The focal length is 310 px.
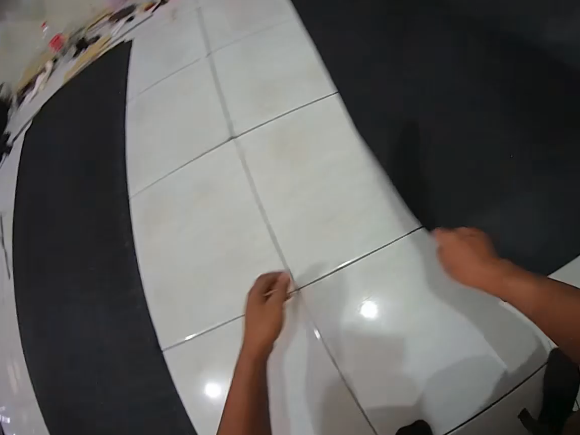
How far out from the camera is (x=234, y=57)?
32.74 inches

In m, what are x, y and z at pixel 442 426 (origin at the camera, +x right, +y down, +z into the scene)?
(0.263, 0.406, 0.438)

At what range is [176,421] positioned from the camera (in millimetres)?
536

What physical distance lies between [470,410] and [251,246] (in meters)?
0.56

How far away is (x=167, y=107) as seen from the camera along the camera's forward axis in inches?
33.70

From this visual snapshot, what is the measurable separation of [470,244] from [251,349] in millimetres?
338

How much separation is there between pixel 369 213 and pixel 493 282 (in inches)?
12.14

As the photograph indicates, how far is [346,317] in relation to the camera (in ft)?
1.83

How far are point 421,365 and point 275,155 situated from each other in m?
0.54

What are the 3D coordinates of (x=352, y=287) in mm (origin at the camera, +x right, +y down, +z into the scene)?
(115, 133, 572)

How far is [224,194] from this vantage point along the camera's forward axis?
2.303ft

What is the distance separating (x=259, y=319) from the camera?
43.2 centimetres

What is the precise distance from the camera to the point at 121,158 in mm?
849

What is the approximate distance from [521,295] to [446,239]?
5.67 inches

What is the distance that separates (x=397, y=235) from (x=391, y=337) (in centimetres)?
19.9

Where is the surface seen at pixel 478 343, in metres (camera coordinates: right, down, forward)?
(0.344, 0.247, 0.473)

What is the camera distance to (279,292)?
0.46 metres

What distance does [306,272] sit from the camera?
605 millimetres
